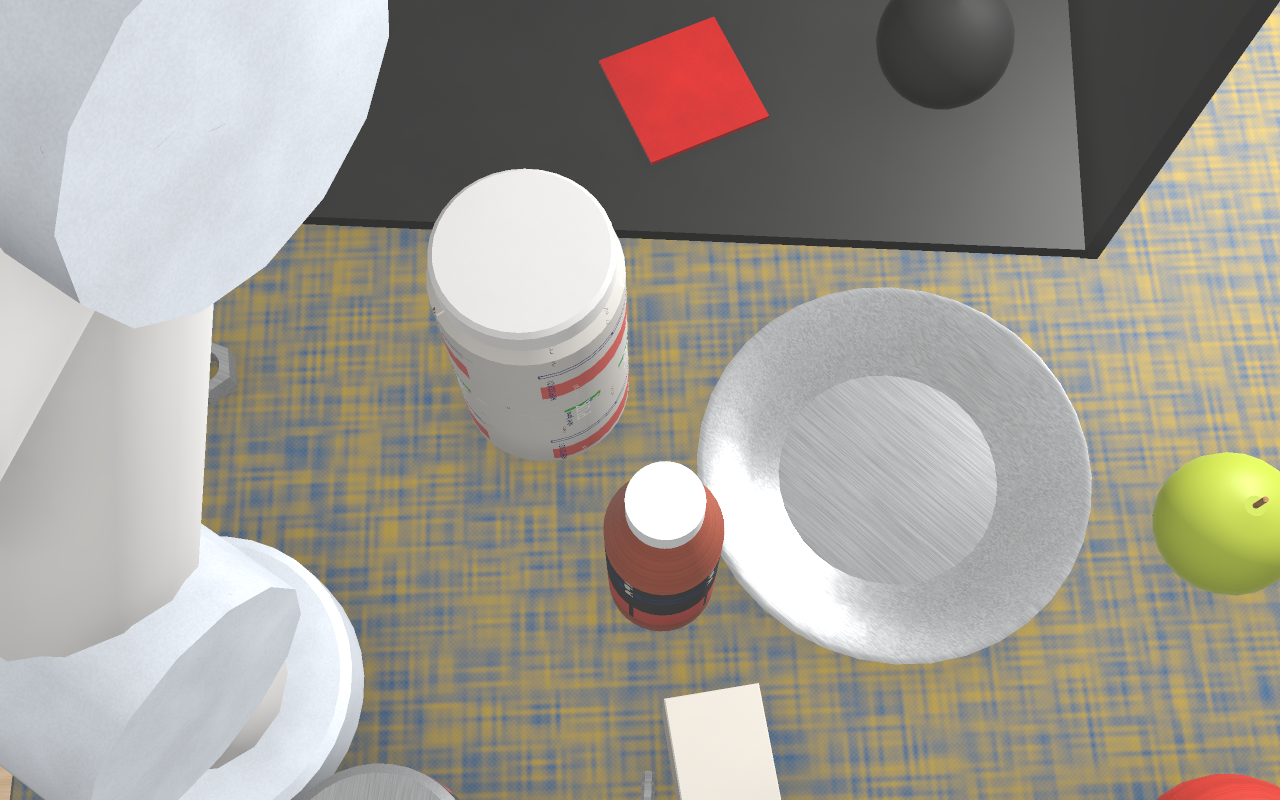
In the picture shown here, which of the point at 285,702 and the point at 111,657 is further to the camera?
the point at 285,702

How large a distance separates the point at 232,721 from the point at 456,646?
0.152 metres

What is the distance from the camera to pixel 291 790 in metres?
0.562

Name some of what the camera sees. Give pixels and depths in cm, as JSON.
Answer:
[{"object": "tile", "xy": [683, 90], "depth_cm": 70.1}, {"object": "jar", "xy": [532, 311], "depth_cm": 51.0}]

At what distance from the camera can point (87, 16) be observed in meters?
0.234

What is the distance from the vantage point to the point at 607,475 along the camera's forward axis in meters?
0.643

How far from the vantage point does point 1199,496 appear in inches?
23.04

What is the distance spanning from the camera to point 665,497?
1.649 feet

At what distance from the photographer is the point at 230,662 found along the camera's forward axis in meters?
0.443

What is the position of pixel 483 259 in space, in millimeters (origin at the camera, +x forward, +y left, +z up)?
(517, 59, 53)

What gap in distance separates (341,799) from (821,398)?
0.280 m

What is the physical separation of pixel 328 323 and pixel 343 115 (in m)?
0.366

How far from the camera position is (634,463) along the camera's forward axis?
25.38 inches

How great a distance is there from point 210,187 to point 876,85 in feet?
1.595

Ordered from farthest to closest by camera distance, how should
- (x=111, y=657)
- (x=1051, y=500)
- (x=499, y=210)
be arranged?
(x=1051, y=500)
(x=499, y=210)
(x=111, y=657)

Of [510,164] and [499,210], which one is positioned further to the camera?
[510,164]

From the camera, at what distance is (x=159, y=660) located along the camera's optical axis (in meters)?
0.403

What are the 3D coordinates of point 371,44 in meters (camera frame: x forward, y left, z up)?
(0.308, 0.060, 0.080)
